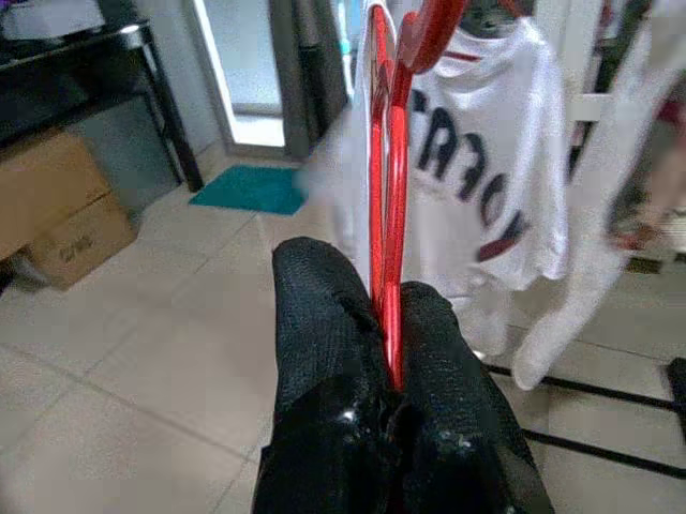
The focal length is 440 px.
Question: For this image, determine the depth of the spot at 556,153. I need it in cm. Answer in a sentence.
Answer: I'd estimate 46.0 cm.

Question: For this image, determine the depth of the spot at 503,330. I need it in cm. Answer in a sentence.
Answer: I'd estimate 72.1 cm.

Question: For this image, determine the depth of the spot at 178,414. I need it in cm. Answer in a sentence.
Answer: I'd estimate 104.8 cm.

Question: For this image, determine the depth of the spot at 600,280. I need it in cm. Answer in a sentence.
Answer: I'd estimate 65.2 cm.

